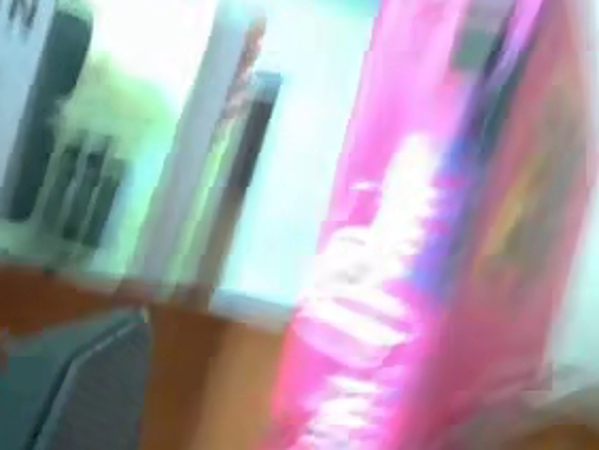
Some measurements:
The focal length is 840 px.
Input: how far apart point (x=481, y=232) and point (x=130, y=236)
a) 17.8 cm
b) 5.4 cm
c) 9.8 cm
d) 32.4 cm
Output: a
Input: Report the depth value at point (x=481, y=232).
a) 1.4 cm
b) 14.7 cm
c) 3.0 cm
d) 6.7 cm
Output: b
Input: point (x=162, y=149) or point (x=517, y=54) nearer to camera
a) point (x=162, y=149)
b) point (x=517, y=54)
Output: b
